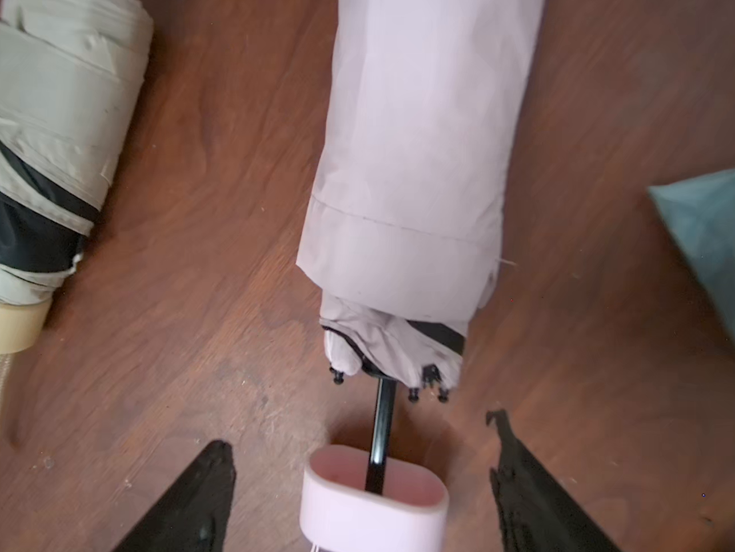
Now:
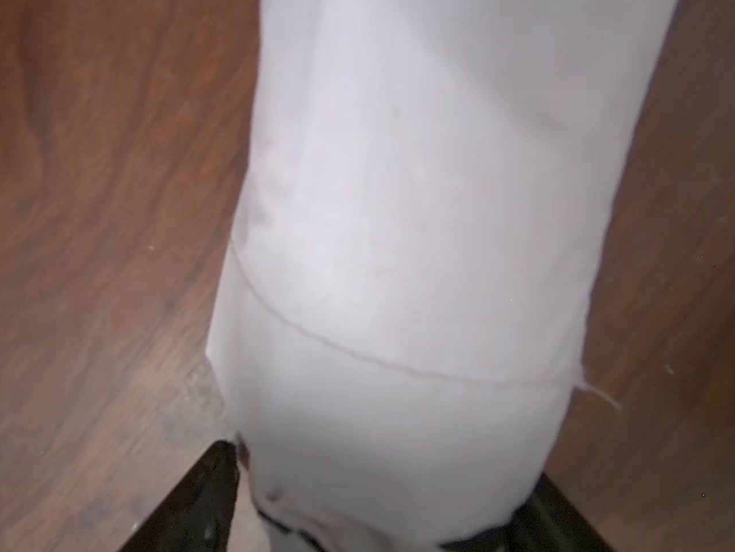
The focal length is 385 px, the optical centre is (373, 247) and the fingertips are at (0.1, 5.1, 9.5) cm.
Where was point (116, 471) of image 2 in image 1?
[236, 345]
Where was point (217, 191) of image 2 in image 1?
[300, 176]
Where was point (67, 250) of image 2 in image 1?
[216, 211]
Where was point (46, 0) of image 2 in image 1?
[215, 79]
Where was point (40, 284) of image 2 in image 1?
[200, 232]
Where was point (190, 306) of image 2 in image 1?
[283, 241]
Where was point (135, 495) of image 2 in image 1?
[245, 360]
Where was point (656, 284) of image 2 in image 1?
[561, 220]
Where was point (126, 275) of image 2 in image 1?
[247, 225]
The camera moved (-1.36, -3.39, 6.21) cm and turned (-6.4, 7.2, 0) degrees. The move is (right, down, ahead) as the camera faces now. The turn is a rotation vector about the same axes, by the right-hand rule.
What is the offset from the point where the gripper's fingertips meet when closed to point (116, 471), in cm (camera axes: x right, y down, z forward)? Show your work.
Same point in image 1: (236, 345)
Lens distortion: small
Corrected for the turn = (236, 345) rotated by (6.4, -7.2, 0) degrees = (182, 304)
Disparity in y = 304 − 471 = -167 px
Pixels from centre = 304 − 247 = 57 px
Depth = (focal length × move down − pixels from centre × move ahead) ÷ disparity = (385 × (-3.39) − 57 × 6.21) ÷ (-167) = (-1305.15 − 353.97) ÷ (-167) = -1659.12 ÷ (-167) = 9.9 cm
Right of the camera ≈ -6.6 cm
Down from the camera ≈ 5.4 cm
Offset = (right, down, depth) − fingertips = (-6.6, 5.4, 9.9) − (0.1, 5.1, 9.5) = (-6.7, 0.3, 0.4) cm
Between the fingers? no
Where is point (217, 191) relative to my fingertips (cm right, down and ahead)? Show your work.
Same point in image 1: (300, 176)
Lens distortion: small
Corrected for the turn = (300, 176) rotated by (6.4, -7.2, 0) degrees = (245, 127)
Disparity in y = 127 − 191 = -64 px
Pixels from centre = 127 − 247 = -120 px
Depth = (focal length × move down − pixels from centre × move ahead) ÷ disparity = (385 × (-3.39) − (-120) × 6.21) ÷ (-64) = (-1305.15 − (-745.2)) ÷ (-64) = -559.95 ÷ (-64) = 8.7 cm
Right of the camera = (x − centre x) × depth ÷ focal length = (217 − 373) × 8.7 ÷ 385 = -3.5 cm
Down from the camera = (y − centre y) × depth ÷ focal length = (191 − 247) × 8.7 ÷ 385 = -1.3 cm
Offset = (right, down, depth) − fingertips = (-3.5, -1.3, 8.7) − (0.1, 5.1, 9.5) = (-3.6, -6.4, -0.8) cm
Between the fingers? no
